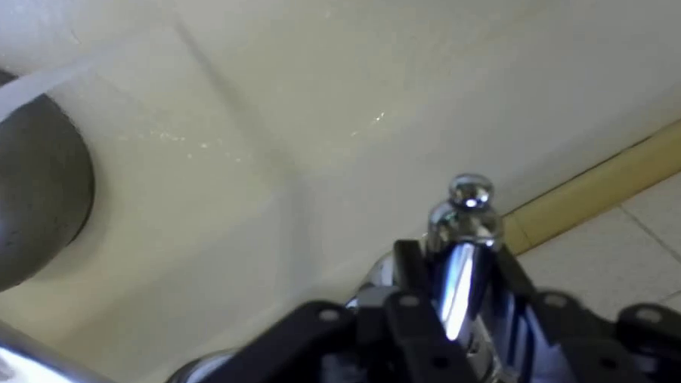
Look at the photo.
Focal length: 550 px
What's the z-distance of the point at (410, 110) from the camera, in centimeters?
54.5 centimeters.
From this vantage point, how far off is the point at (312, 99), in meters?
0.543 meters.
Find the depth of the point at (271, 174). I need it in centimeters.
57.3 centimeters.
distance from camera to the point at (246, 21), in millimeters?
517 millimeters.
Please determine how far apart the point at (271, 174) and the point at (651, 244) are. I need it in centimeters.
35.6 centimeters.
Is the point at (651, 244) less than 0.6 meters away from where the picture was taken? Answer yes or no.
Yes.
